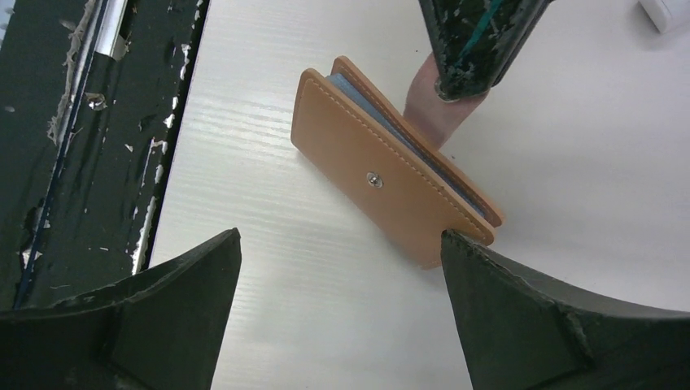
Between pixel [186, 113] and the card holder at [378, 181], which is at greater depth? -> Pixel [186, 113]
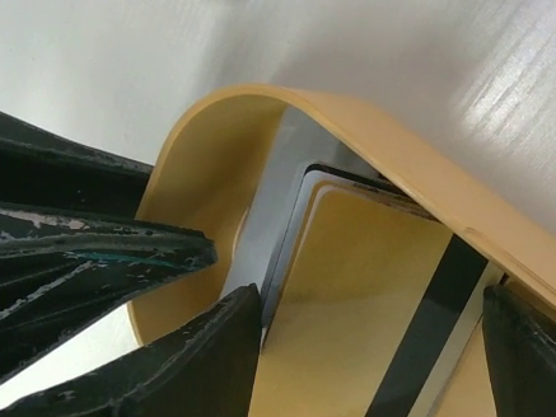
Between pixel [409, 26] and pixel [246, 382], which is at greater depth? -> Pixel [409, 26]
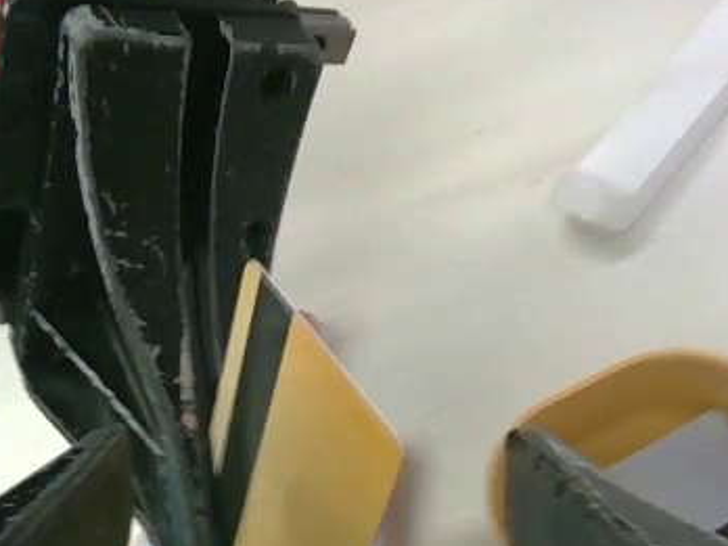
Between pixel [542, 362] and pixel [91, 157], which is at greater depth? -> Pixel [542, 362]
